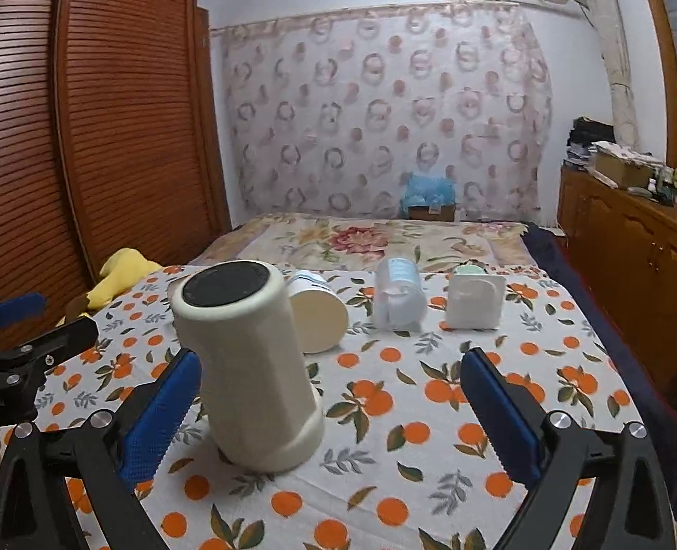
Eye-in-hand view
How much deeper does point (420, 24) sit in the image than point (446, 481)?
Around 141.1 cm.
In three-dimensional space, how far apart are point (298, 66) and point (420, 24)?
Around 90.1 cm.
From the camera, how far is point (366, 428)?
Around 23.1 cm.
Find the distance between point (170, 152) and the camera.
Around 110.1 cm.
